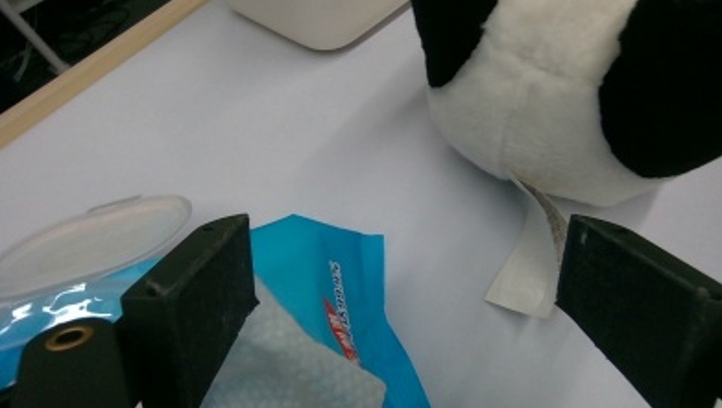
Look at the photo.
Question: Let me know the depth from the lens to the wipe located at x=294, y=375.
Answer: Roughly 12.1 cm.

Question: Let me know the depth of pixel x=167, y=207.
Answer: Roughly 26.5 cm.

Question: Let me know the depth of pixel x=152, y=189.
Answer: Roughly 27.7 cm.

